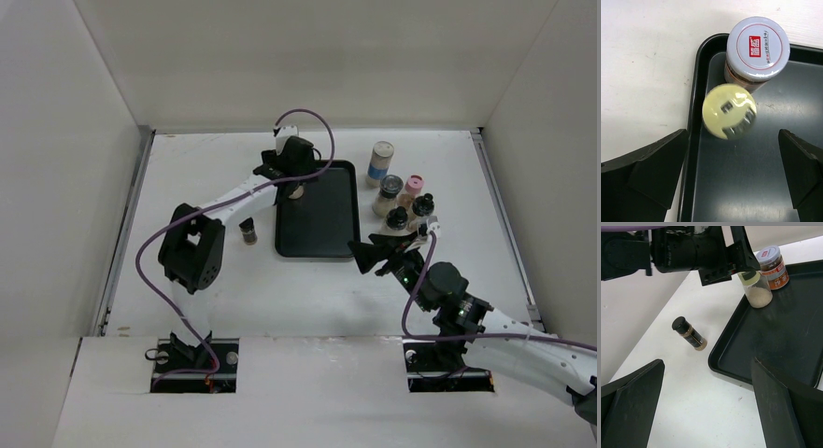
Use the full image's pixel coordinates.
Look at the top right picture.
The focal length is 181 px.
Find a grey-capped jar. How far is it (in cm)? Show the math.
Pixel: (758, 46)
Edges: (727, 41), (784, 66)
Span in pixels = √((784 − 727)² + (66 − 41)²) = 62 px
Physical span ≈ 5.9 cm
Depth = focal length × physical span / span in pixels = 181 × 5.9 / 62 = 17.2 cm
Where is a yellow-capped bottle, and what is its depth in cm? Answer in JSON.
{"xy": [729, 112], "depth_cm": 15.4}
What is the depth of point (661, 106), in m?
0.25
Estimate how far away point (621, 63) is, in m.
0.25
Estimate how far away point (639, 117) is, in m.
0.25
